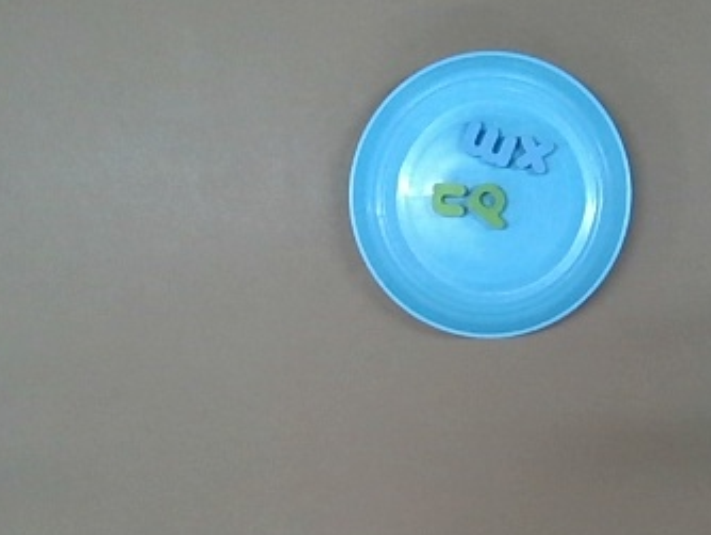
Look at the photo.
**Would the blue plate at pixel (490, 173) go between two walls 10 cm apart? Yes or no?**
no

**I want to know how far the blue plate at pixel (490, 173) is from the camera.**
Around 59.9 cm.

